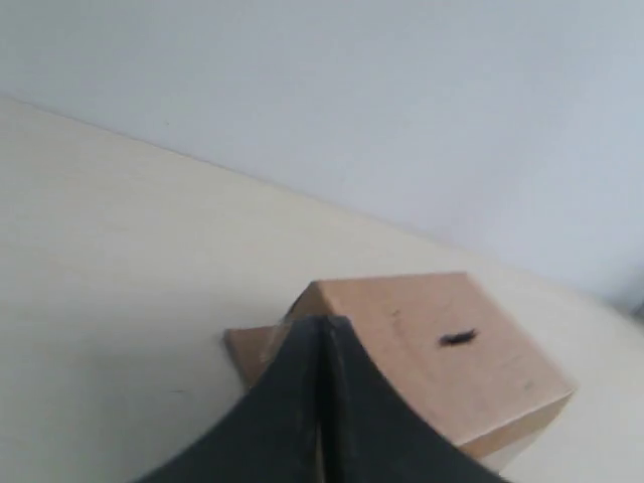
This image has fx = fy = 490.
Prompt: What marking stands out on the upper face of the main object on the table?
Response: A short dark slot or mark

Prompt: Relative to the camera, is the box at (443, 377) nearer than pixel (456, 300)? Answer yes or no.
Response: Yes.

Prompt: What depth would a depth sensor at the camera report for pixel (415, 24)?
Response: 60.8 centimetres.

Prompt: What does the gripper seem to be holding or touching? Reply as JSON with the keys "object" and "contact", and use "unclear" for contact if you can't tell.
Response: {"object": "brown cardboard box", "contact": "unclear"}

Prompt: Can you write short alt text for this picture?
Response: Dark gripper at a brown cardboard box

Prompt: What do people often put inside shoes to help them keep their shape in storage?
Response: Crumpled paper or shoe trees

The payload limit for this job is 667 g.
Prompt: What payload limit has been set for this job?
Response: The payload limit is 667 g.

